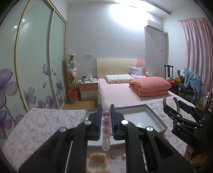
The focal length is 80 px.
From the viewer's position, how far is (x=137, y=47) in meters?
2.13

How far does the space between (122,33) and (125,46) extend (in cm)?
40.3

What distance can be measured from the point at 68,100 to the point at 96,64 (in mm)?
1218

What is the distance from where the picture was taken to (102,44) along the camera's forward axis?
6.523 ft

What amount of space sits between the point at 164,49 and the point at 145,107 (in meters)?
3.08

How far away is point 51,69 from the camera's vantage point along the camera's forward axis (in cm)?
126.0

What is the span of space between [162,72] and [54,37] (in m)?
3.42

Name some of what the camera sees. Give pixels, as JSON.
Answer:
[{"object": "cuff", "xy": [177, 106]}]

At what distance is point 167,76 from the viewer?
210.4 cm

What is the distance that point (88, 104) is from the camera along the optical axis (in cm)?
181.8

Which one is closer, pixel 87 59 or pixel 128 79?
pixel 128 79

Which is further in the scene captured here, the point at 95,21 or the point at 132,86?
the point at 95,21

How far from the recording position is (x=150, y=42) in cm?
212.3

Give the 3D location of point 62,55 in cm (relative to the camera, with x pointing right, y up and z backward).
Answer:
(-112.5, 81.5, -180.5)

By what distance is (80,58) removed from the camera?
2021 millimetres

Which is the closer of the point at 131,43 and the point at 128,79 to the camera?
the point at 128,79

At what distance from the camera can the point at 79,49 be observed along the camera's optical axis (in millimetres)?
1938

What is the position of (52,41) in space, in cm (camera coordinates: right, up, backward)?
(-105.3, 88.9, -117.2)
